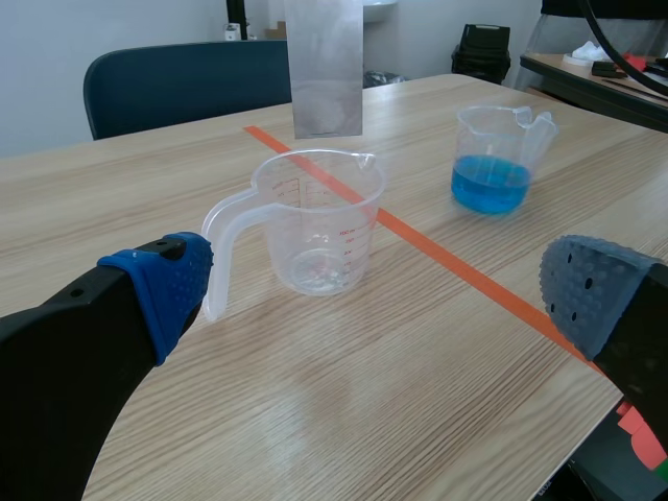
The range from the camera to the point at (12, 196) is 42.2 centimetres.
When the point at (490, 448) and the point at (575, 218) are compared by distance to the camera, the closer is the point at (490, 448).
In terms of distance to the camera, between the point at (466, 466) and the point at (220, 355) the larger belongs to the point at (220, 355).
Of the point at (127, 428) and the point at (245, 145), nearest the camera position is the point at (127, 428).
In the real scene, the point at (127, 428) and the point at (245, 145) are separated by 39.9 centimetres, point to point.
